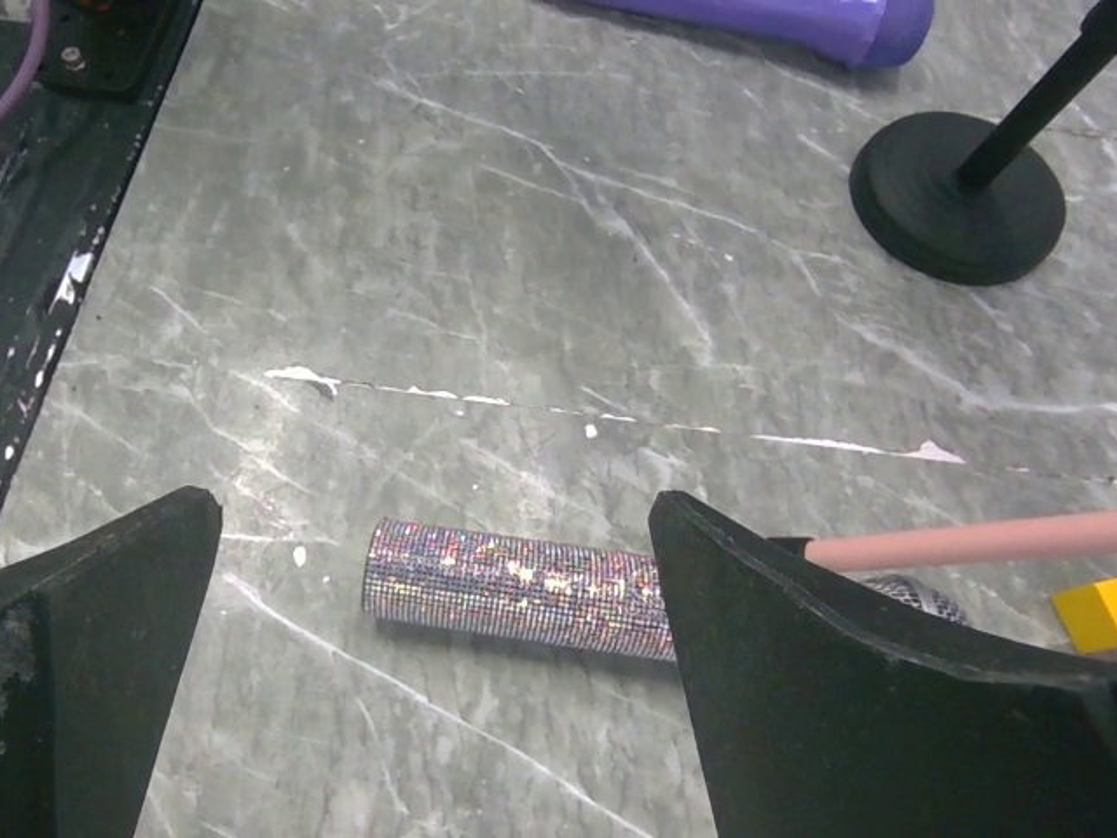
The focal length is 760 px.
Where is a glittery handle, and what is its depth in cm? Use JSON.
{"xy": [482, 583], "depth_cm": 28.5}
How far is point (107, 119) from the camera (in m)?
0.421
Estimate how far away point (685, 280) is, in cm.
39.0
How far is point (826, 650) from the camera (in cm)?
8.0
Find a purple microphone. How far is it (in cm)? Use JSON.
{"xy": [861, 44], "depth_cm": 42.9}
